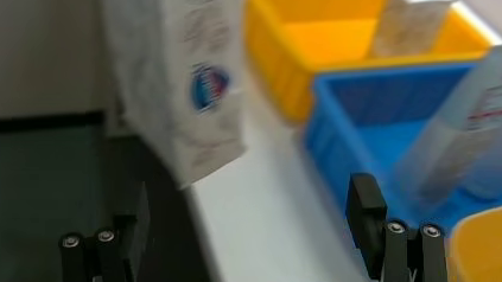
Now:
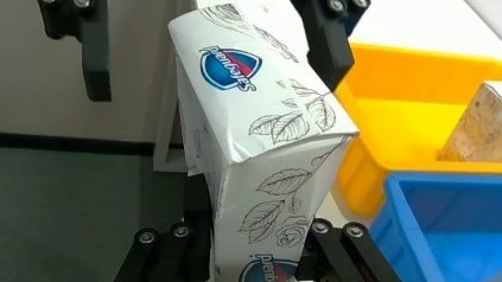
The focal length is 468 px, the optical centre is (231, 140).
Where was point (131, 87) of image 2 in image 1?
[68, 57]
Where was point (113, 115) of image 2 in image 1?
[56, 89]
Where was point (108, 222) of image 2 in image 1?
[70, 193]
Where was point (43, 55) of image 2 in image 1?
out of view
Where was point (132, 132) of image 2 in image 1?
[78, 103]
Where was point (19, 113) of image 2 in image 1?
out of view
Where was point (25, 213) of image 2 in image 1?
out of view
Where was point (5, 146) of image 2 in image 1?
out of view
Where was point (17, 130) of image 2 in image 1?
out of view
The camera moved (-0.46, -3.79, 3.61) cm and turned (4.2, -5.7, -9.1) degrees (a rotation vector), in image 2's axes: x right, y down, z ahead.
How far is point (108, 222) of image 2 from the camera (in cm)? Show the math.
Same point in image 1: (70, 193)
Lens distortion: small
Without the rotation = (70, 193) rotated by (-4.2, 5.7, 9.1) degrees = (110, 204)
Shift in y = 204 − 222 = -18 px
Pixels from centre = 204 − 140 = 64 px
Depth = (focal length × move down − pixels from centre × move ahead) ÷ shift = (468 × (-3.79) − 64 × 3.61) ÷ (-18) = (-1773.72 − 231.04) ÷ (-18) = -2004.76 ÷ (-18) = 111.4 cm
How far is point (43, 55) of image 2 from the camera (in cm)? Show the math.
Same point in image 1: out of view, so can't triangulate
Depth ≈ 104.0 cm
